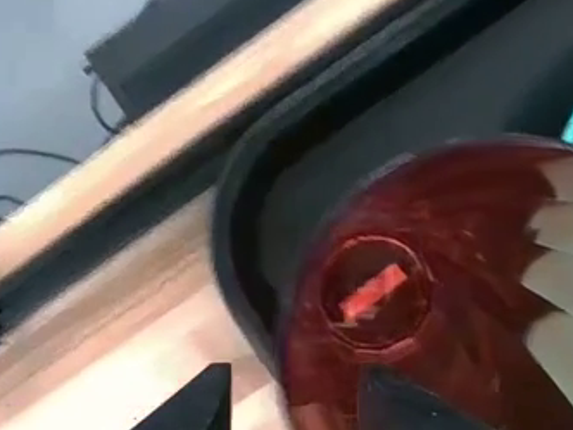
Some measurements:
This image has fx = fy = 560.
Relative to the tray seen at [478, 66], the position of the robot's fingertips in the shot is lower.
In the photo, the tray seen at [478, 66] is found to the right of the gripper.
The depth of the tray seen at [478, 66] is 26 cm.
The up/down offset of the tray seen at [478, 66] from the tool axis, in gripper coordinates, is 7 cm up.
